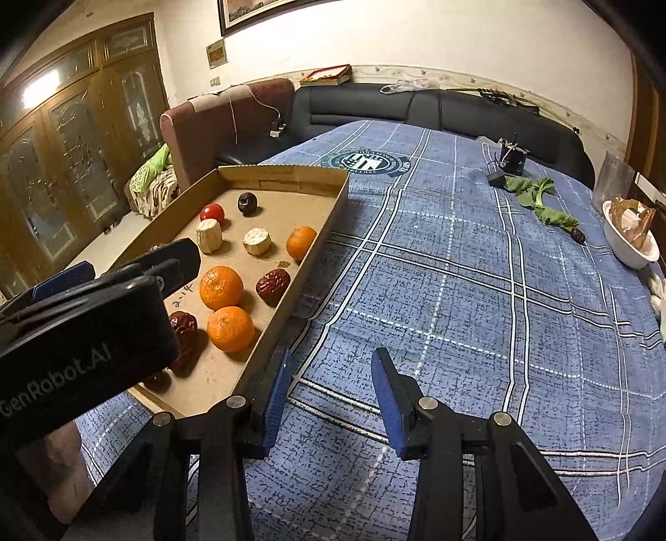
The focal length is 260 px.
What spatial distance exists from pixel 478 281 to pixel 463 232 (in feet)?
0.236

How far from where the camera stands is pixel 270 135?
144.0 cm

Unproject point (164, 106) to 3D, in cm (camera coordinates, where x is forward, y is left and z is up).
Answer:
(217.6, 213.6, 235.0)

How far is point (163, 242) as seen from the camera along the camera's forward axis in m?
0.268

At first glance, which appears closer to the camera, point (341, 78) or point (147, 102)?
point (341, 78)

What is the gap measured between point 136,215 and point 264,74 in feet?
6.554

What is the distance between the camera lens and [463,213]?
278mm

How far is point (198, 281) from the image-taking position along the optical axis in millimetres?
223

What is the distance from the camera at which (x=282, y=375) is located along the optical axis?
0.309 ft

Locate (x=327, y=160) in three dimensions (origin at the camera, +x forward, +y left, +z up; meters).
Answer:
(0.424, 0.003, 0.230)

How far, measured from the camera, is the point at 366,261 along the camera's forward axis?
0.775ft

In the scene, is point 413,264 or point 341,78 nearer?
point 413,264

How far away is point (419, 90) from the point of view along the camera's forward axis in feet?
3.288

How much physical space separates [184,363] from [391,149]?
19.95 inches

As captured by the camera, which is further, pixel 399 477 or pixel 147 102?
pixel 147 102

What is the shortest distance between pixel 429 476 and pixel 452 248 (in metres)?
0.235

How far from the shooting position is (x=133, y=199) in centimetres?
196.1
